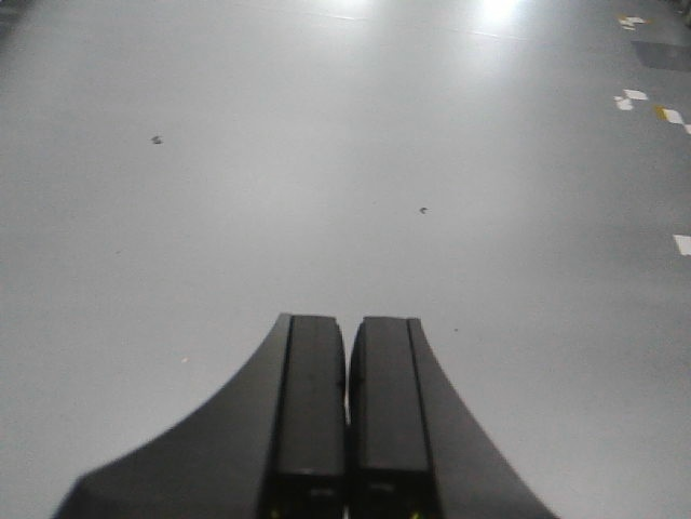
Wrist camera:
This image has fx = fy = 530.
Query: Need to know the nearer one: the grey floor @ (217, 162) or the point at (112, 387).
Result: The closer one is the point at (112, 387).
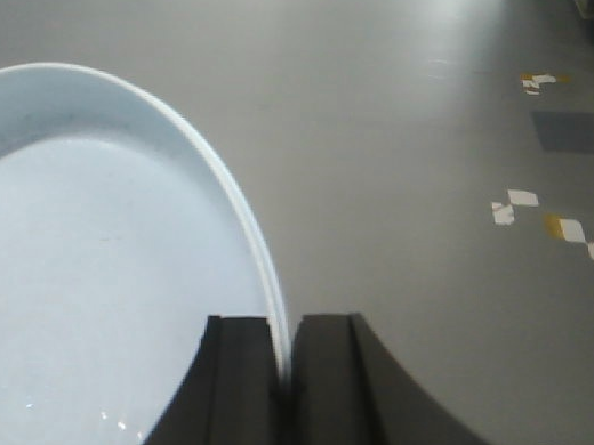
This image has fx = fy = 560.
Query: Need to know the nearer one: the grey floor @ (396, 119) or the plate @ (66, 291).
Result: The closer one is the plate.
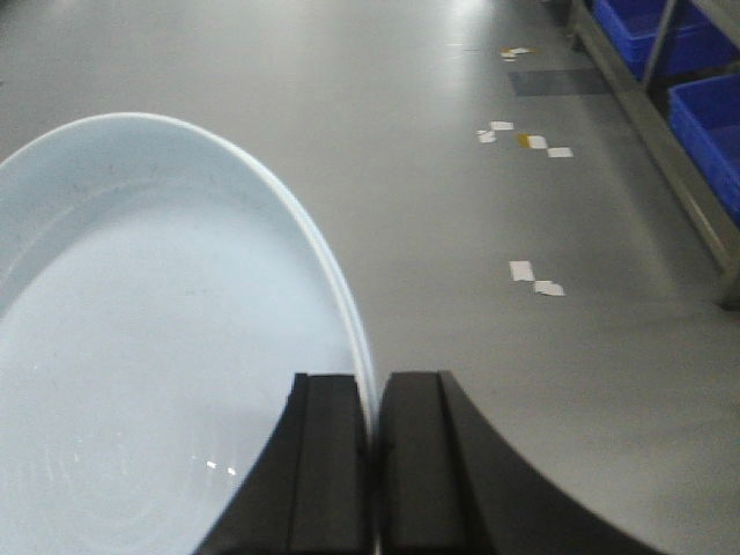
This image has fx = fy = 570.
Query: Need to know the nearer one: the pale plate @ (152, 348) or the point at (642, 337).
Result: The closer one is the pale plate @ (152, 348).
